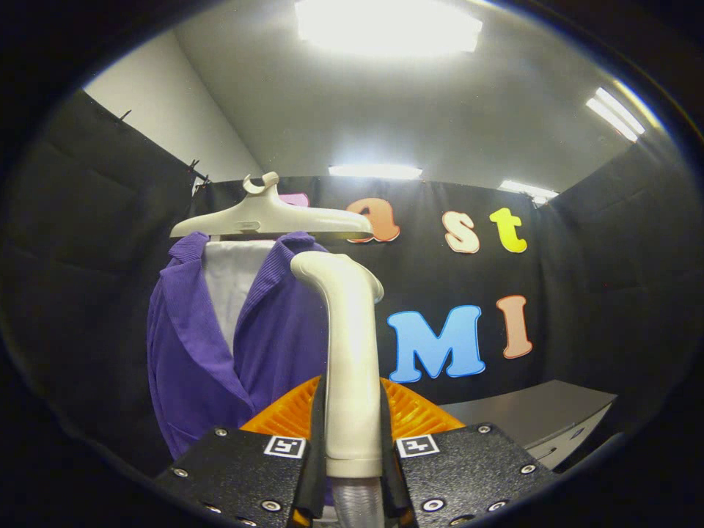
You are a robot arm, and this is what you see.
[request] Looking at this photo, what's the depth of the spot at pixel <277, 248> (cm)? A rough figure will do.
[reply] 31
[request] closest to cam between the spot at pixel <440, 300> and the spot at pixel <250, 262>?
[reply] spot at pixel <250, 262>
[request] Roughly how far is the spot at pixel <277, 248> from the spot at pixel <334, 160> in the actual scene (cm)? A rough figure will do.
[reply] 292
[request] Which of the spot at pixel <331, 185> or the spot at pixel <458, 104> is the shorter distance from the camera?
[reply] spot at pixel <331, 185>
